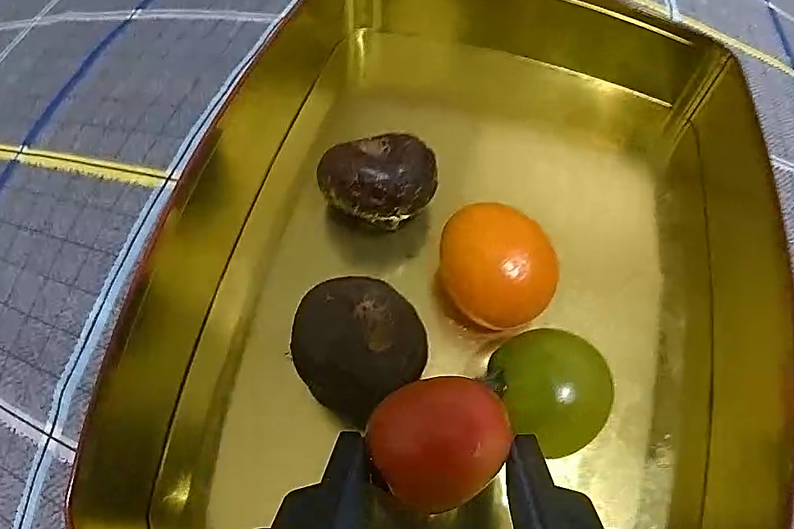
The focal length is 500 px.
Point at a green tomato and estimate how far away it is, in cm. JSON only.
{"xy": [554, 387], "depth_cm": 12.8}
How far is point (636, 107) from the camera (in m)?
0.211
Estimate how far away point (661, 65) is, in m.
0.193
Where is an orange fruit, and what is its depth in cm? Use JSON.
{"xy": [497, 266], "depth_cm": 14.1}
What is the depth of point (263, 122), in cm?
15.9
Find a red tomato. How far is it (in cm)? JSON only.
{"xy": [438, 444], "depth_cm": 10.2}
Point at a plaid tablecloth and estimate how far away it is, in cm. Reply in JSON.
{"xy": [23, 254], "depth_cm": 15.9}
